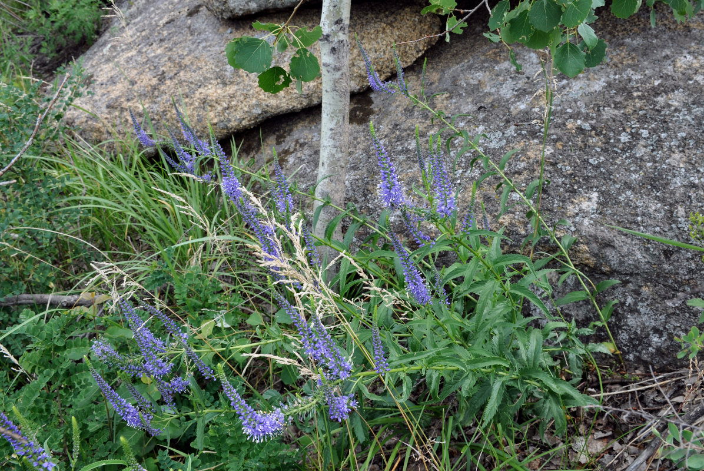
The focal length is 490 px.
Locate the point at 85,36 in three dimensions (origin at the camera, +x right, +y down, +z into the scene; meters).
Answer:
(-3.37, -2.51, 6.19)

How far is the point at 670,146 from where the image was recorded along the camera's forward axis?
2.87 meters

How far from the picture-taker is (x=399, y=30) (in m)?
4.27

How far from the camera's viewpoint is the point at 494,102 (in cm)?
361

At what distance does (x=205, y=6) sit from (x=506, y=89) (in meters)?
3.26

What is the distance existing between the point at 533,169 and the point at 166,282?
8.38ft

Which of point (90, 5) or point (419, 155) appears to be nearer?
point (419, 155)

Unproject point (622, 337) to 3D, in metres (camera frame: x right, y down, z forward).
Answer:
(1.45, 0.55, 2.62)

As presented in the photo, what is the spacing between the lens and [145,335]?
2312mm

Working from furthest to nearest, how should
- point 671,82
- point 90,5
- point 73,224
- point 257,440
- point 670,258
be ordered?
point 90,5 → point 73,224 → point 671,82 → point 670,258 → point 257,440

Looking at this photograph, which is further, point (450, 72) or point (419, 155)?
point (450, 72)

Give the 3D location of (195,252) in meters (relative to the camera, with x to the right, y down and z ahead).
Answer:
(-1.09, 0.12, 3.41)

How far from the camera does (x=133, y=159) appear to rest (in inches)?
170

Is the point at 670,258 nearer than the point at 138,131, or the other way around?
the point at 670,258

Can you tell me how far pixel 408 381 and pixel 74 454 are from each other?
4.10 feet

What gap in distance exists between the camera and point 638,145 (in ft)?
9.67

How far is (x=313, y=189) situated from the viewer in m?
2.65

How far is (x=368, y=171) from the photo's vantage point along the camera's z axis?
363 cm

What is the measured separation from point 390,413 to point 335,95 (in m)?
1.82

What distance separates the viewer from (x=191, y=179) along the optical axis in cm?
410

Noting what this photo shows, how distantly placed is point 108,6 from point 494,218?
599 cm

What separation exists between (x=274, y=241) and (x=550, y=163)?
194 centimetres

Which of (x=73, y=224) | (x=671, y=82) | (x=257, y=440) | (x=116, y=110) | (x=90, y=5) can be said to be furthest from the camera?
(x=90, y=5)
